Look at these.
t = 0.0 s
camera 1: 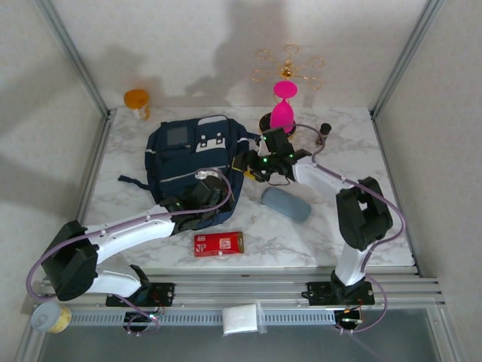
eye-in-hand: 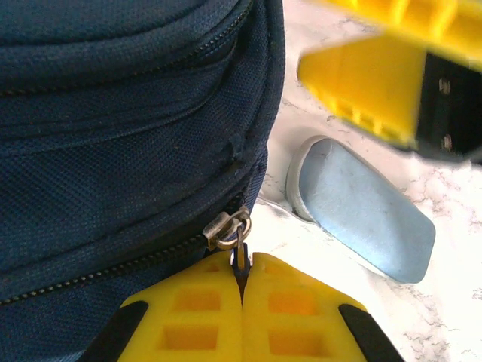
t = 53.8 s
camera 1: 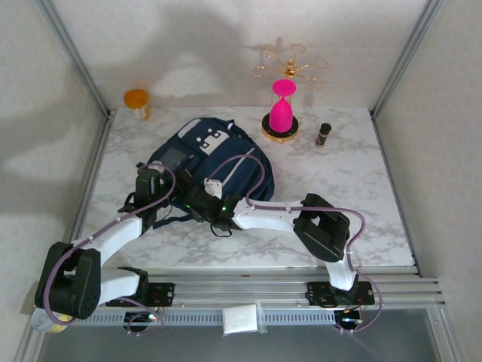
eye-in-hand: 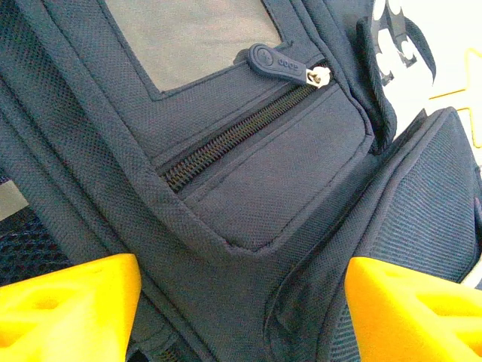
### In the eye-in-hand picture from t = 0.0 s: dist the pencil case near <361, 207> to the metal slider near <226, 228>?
19.4 centimetres

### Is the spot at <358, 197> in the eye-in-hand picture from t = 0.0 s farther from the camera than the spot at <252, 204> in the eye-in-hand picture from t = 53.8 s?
yes

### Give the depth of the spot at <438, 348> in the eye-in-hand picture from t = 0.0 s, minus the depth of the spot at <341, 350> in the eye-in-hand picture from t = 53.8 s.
22.7 centimetres

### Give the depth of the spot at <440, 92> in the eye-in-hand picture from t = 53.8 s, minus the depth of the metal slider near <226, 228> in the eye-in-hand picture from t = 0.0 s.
34.0 centimetres

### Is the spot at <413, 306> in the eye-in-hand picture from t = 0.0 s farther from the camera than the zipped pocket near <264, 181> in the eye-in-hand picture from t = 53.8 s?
yes

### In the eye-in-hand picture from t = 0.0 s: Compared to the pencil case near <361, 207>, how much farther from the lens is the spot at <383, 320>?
4.3 centimetres

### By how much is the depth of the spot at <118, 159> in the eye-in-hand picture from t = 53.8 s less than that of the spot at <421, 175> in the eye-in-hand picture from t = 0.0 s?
28.3 centimetres

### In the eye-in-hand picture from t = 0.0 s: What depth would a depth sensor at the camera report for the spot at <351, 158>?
25.8 centimetres

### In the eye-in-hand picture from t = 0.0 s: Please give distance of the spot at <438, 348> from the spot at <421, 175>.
20.0 centimetres

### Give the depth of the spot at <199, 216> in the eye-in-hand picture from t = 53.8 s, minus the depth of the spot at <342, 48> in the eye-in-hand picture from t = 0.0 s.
-4.7 centimetres

